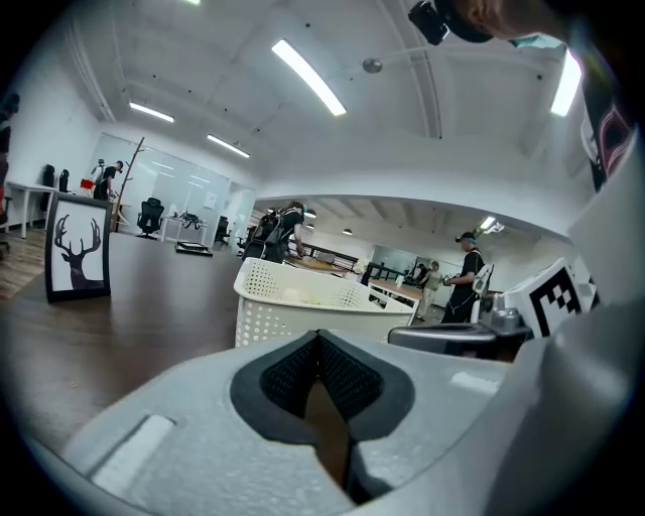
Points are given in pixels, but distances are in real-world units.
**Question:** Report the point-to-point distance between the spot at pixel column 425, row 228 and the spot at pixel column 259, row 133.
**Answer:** Approx. 5.62 meters.

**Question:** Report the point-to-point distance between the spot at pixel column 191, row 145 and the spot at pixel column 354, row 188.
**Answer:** Approx. 4.59 meters.

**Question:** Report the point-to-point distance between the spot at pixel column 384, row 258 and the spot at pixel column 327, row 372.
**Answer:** Approx. 4.92 meters.

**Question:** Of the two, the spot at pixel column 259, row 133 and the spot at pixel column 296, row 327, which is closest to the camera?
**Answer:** The spot at pixel column 296, row 327.

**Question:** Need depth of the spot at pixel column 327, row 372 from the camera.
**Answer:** Approx. 0.09 meters.

